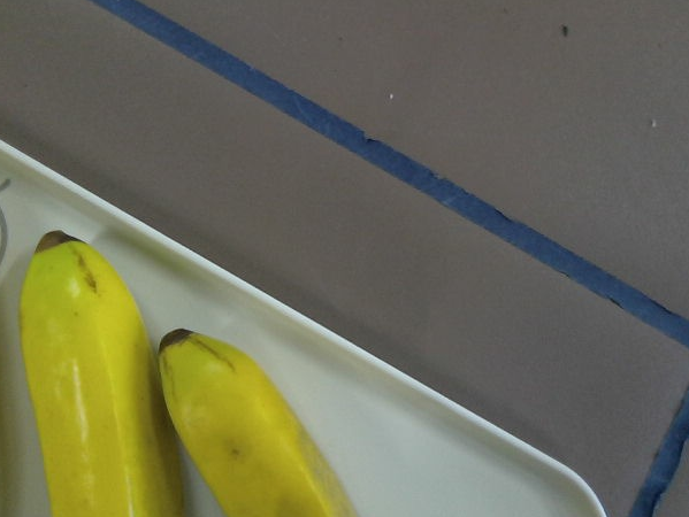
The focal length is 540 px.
distance from camera to the point at (86, 348) - 17.2 centimetres.
the point at (610, 63) distance from lens - 22.6 centimetres.
sensor-to-point at (518, 199) distance - 21.7 centimetres.
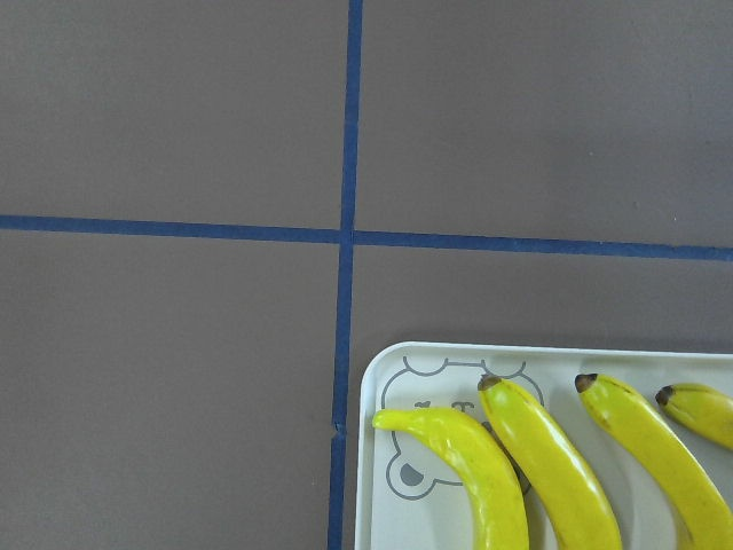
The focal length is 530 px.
distance from camera to the point at (228, 495) - 36.8 centimetres.
the point at (340, 513) distance from lens - 37.0 centimetres.
sensor-to-point at (419, 197) distance - 37.9 centimetres.
